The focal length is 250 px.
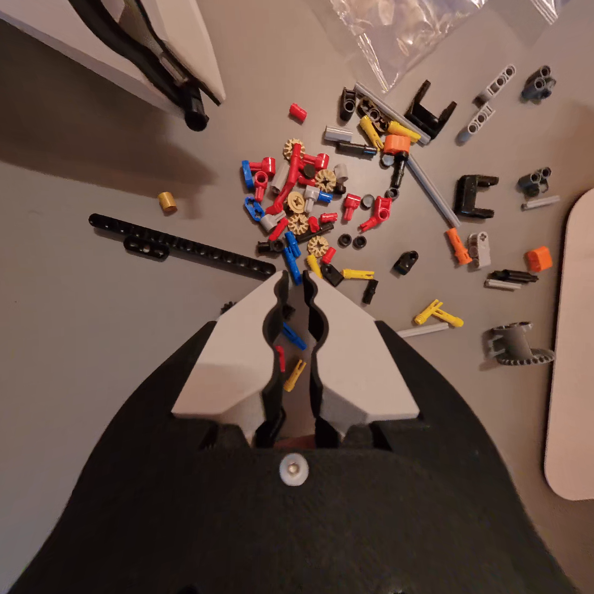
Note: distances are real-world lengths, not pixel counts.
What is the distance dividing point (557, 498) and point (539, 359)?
0.132 meters

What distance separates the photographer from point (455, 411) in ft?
0.212

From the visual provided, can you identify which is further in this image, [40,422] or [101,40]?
[40,422]

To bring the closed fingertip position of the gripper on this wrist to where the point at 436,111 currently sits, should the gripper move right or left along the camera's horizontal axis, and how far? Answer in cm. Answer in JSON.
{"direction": "right", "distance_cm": 8.7}

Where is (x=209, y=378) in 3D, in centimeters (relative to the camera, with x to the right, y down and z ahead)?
(-2.5, 2.4, 7.2)

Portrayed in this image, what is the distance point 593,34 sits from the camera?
161mm

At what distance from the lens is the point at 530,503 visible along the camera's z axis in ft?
0.611

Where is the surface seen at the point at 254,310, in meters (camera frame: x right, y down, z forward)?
(-0.017, 0.006, 0.100)

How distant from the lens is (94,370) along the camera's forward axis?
0.148 meters

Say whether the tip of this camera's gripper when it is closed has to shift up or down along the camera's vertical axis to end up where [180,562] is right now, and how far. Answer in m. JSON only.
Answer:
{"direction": "down", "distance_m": 0.056}

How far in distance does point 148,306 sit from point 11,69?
14.0 cm

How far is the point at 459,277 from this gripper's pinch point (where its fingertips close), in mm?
109

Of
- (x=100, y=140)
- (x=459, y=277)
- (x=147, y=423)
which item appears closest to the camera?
(x=147, y=423)

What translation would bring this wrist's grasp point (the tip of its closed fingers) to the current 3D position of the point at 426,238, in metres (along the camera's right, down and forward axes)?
(0.084, -0.023, 0.010)

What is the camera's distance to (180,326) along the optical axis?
0.495ft

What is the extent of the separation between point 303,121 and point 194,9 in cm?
7.5

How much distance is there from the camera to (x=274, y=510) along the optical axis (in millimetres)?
44

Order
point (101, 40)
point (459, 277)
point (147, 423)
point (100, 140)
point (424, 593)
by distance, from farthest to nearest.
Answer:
point (459, 277), point (100, 140), point (101, 40), point (147, 423), point (424, 593)

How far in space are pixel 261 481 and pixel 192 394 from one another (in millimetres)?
31

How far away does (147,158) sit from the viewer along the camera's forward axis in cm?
14.2

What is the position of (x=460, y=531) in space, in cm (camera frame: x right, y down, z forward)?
(2.7, 4.0, 4.2)

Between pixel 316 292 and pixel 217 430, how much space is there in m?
0.068

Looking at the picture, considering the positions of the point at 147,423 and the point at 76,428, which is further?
the point at 76,428

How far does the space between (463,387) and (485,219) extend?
0.115 metres

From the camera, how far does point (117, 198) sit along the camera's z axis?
14.2cm

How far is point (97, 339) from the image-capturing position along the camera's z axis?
0.481ft
